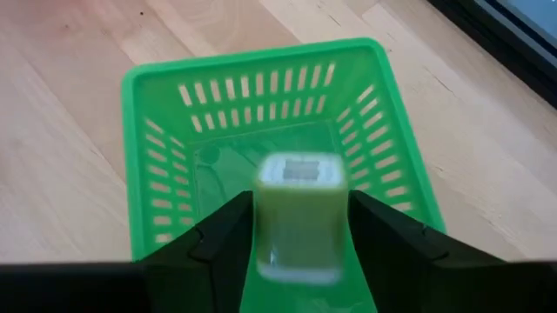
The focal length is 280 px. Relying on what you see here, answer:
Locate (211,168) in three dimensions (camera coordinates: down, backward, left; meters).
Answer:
(0.008, -0.164, 0.038)

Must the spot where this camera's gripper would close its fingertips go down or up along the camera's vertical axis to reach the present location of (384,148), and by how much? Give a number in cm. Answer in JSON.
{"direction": "up", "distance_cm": 2.2}

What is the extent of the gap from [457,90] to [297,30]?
0.116 metres

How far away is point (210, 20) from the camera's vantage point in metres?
0.193

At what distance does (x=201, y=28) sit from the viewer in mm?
191

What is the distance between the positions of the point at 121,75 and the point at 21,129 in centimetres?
6.4

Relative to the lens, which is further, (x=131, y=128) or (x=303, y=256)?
(x=131, y=128)

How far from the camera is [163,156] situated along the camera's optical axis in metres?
0.132

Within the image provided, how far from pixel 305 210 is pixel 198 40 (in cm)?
15.2

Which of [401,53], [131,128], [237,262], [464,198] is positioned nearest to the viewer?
[237,262]

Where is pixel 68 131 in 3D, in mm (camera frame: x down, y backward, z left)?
(-14, -165, 123)

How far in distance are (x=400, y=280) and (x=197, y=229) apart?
0.171 feet

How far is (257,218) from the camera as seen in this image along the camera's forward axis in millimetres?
92

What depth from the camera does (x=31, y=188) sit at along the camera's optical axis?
0.156 m

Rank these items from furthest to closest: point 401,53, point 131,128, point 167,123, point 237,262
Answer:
point 401,53
point 167,123
point 131,128
point 237,262

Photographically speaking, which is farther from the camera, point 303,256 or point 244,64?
point 244,64

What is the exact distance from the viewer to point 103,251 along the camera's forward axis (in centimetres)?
15.0

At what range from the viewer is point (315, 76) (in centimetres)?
13.9

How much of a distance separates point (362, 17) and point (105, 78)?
0.582 ft

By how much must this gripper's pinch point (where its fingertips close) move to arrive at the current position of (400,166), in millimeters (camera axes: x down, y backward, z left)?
(-13, -14, -43)

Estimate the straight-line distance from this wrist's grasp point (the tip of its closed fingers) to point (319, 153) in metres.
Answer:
0.065

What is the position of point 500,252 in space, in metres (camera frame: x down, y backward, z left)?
(0.057, -0.163, -0.130)

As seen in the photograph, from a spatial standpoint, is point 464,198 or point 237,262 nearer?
point 237,262

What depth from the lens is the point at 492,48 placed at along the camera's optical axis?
7.73 inches

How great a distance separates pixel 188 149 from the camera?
165 mm

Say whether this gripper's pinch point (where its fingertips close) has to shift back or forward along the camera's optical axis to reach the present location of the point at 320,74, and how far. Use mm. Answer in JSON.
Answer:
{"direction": "forward", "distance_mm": 29}

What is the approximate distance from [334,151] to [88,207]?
0.470ft
